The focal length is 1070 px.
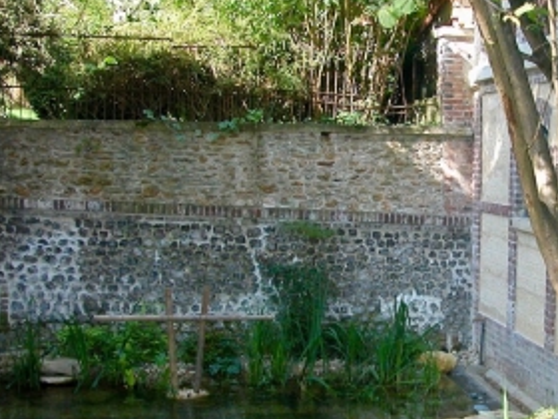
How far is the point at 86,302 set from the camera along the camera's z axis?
14249mm

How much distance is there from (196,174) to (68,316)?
8.09 feet

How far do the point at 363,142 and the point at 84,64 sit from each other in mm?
3958

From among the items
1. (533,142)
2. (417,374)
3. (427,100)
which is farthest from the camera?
(427,100)

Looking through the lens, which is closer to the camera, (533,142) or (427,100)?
(533,142)

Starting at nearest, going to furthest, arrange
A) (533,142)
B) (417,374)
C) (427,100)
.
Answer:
(533,142)
(417,374)
(427,100)

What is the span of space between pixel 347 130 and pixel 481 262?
248cm

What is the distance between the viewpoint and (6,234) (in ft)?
46.6

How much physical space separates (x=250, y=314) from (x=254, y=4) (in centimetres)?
441

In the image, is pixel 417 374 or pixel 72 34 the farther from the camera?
pixel 72 34

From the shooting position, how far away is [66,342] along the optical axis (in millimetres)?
13336

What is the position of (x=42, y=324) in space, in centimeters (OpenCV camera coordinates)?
(-302, 148, 1414)

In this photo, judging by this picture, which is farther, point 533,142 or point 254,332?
point 254,332

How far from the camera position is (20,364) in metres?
12.7

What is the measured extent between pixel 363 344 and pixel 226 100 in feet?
13.2

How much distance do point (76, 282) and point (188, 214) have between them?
5.53 ft

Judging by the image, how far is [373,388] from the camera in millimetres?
12371

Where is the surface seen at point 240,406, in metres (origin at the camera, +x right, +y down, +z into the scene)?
(-0.43, 2.17, 11.91)

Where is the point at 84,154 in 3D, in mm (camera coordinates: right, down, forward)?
(-2504, -707, 14261)

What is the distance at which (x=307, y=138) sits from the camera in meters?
14.2

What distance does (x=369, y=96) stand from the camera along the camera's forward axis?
1490 centimetres

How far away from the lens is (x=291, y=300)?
13.5 metres

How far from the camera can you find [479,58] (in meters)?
13.1
